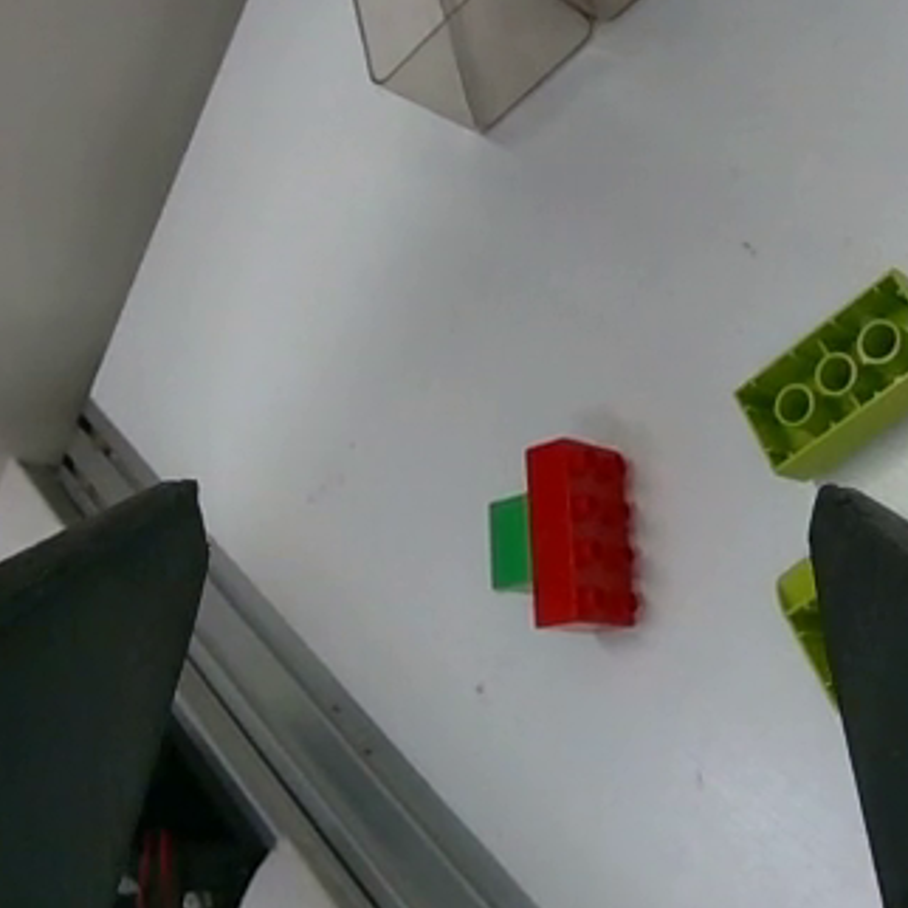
In the camera image, which way should you move to go from the red lego located at (582,517) toward the yellow-green lego located at (889,351), left or right? Return JSON.
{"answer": "right"}
Filling the blank in 'the yellow-green lego located at (889,351) is to the ___ of the red lego located at (582,517)', which word makes it false, left or right? Return JSON.
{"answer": "left"}
Scanning the photo bottom row first and moving up, which gets encountered earlier, the red lego located at (582,517) or the yellow-green lego located at (889,351)? Return JSON.
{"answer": "the red lego"}
